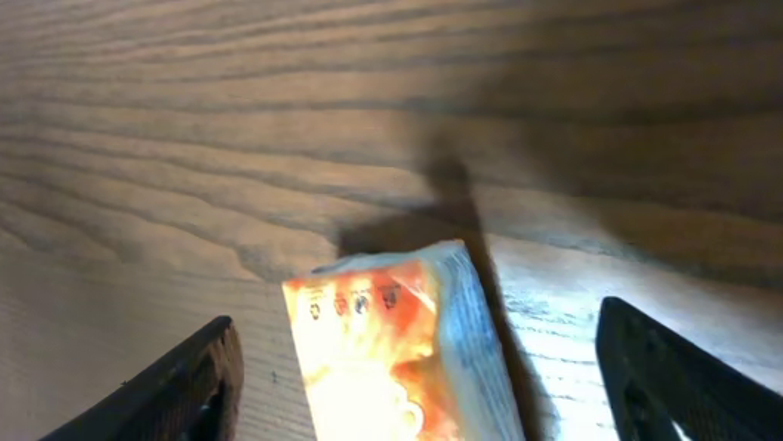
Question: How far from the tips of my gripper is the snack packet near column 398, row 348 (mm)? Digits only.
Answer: 16

